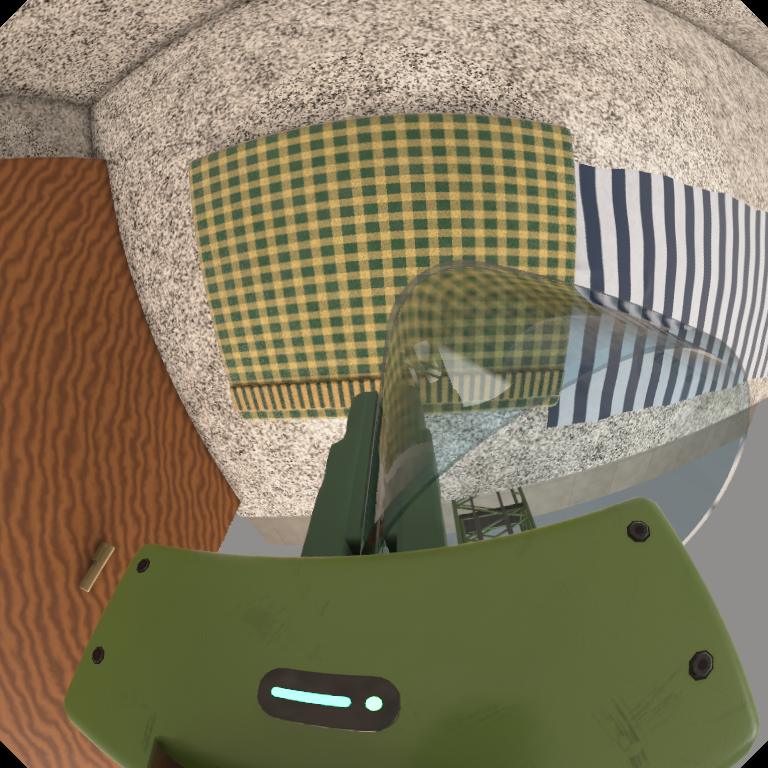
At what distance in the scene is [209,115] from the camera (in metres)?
0.44

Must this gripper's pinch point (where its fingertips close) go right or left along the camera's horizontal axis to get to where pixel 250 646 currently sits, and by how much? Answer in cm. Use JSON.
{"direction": "left", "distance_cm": 2.3}

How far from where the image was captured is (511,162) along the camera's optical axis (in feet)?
1.33

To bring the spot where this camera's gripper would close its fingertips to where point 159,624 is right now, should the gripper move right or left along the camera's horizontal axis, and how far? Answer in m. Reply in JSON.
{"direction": "left", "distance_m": 0.043}

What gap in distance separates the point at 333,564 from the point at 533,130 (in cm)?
62.4

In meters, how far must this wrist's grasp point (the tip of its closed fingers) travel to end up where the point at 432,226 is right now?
0.42

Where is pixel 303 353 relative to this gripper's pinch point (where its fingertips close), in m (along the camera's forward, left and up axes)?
(0.439, 0.156, 0.061)

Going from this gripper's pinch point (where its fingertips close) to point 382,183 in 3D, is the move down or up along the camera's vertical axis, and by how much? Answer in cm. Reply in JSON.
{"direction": "up", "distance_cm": 32.7}

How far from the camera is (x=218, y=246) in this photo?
1.611ft

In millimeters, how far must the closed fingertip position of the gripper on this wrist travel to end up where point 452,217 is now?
433

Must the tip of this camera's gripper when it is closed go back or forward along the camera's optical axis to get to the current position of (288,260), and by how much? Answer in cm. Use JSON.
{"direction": "forward", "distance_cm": 35.8}

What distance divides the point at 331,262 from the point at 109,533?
71.6 centimetres

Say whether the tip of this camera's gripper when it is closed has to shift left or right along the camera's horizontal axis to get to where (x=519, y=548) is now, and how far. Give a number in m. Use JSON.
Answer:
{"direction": "right", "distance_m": 0.017}

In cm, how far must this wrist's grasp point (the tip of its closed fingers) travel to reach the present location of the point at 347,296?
42.1

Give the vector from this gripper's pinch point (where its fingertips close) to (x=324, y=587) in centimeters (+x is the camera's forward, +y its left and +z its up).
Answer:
(-10.5, 1.2, -2.8)

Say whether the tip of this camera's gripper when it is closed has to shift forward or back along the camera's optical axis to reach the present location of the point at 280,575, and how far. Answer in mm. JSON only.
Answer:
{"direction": "back", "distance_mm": 102}

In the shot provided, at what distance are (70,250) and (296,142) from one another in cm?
55.4

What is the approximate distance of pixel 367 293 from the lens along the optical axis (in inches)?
20.80

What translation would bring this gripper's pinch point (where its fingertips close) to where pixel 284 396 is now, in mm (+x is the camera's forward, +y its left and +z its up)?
(470, 204, -22)

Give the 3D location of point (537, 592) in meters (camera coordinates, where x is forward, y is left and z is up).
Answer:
(0.032, -0.021, -0.028)
